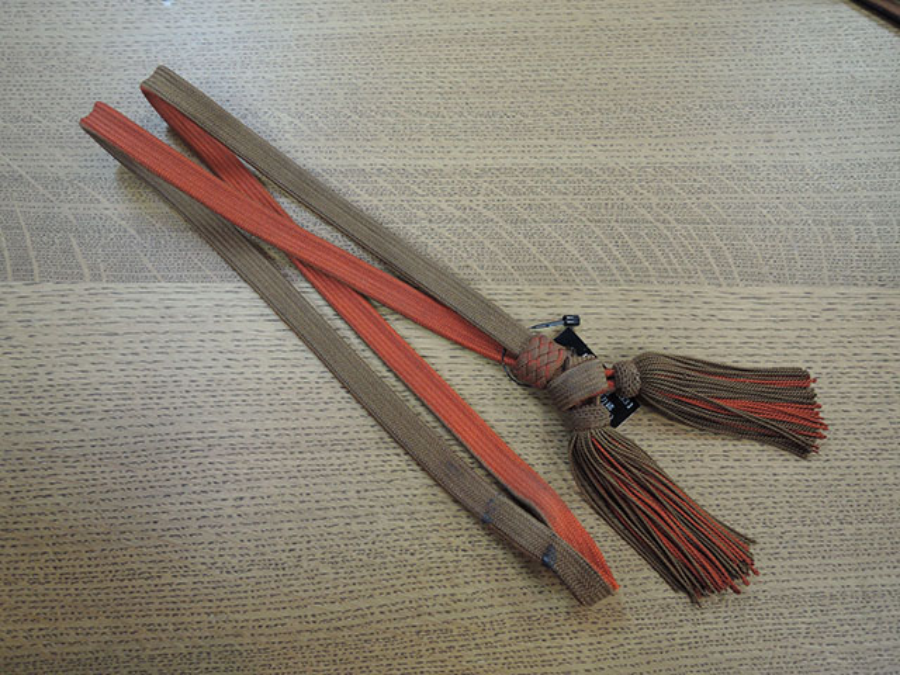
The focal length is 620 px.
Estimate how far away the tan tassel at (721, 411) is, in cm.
23.2
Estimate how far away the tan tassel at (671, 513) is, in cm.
21.5
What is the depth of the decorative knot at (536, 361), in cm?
23.8
